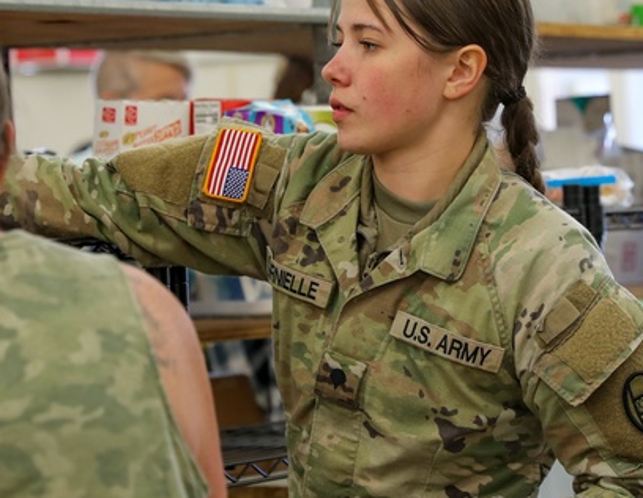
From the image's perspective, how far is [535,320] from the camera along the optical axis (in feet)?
6.53

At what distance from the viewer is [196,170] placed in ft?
7.34

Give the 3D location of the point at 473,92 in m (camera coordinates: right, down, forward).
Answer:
(0.18, -0.19, 2.13)

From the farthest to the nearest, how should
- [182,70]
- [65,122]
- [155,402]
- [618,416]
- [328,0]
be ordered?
1. [65,122]
2. [182,70]
3. [328,0]
4. [618,416]
5. [155,402]

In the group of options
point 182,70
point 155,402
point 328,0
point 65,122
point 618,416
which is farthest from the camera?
point 65,122

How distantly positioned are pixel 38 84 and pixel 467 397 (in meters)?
6.27

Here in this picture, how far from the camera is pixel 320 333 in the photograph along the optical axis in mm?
2122

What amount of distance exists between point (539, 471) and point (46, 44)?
1528mm

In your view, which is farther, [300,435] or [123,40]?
[123,40]

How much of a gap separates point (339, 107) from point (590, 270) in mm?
348

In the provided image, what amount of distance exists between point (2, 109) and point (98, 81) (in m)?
4.50

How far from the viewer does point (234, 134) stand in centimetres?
223

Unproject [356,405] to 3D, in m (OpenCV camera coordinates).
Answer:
(0.04, 0.18, 2.07)

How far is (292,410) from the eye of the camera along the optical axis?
7.07ft

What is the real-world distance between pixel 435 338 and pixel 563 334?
150 mm

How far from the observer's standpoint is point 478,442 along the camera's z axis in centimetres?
205

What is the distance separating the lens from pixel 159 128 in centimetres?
257

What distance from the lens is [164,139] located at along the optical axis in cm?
257

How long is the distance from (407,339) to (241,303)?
110cm

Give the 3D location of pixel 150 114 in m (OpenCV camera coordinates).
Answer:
(-0.25, -0.19, 2.59)

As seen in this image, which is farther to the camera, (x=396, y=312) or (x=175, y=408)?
(x=396, y=312)

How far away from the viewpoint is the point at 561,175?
292cm

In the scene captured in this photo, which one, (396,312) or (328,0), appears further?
(328,0)
